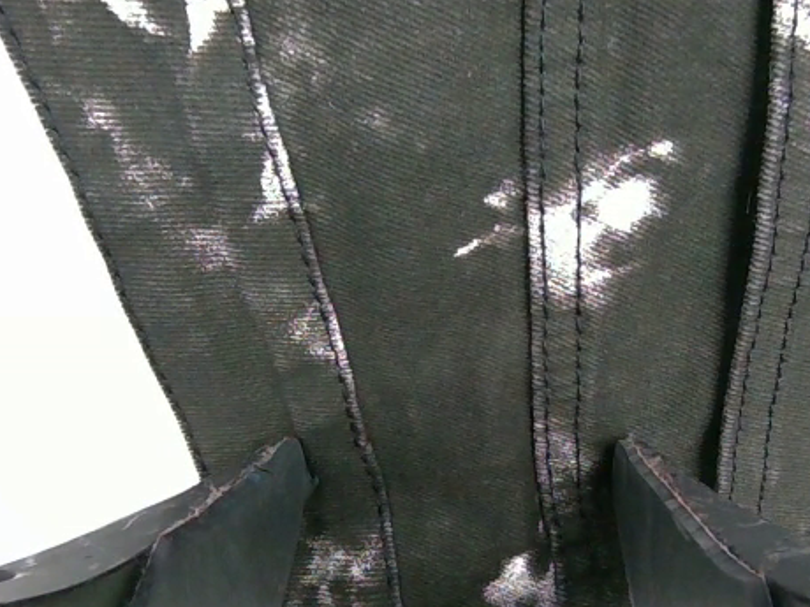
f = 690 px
[request] how far ahead of the gripper tips is the black fabric at (421,206) along its axis
[reply] 0.017 meters
